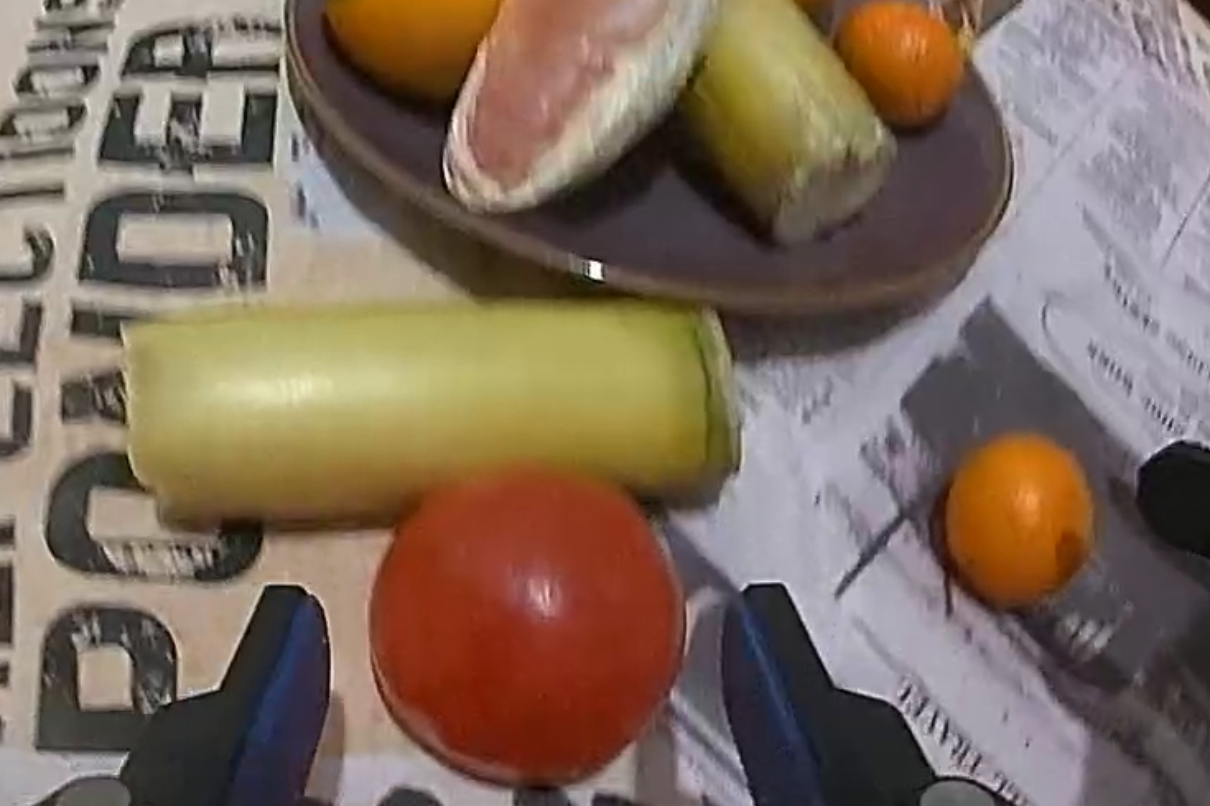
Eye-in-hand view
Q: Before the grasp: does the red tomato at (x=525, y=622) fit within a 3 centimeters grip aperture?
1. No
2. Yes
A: 1
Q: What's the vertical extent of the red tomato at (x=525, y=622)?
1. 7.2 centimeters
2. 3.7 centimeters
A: 2
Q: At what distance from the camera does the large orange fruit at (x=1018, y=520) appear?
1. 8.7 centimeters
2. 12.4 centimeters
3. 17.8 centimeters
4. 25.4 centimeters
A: 3
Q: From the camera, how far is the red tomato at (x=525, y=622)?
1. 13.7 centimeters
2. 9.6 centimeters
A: 1
